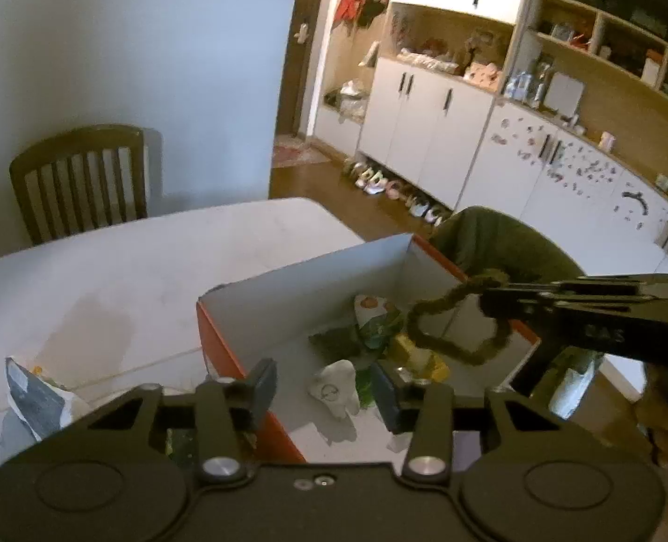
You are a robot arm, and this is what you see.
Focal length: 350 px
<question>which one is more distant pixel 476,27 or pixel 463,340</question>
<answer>pixel 476,27</answer>
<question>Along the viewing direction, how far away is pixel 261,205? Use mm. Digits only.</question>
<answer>628</answer>
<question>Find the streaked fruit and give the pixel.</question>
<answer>not in this picture</answer>
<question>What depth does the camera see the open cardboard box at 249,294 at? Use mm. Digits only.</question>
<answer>321</answer>
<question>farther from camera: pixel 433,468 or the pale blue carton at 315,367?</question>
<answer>no pale blue carton visible</answer>
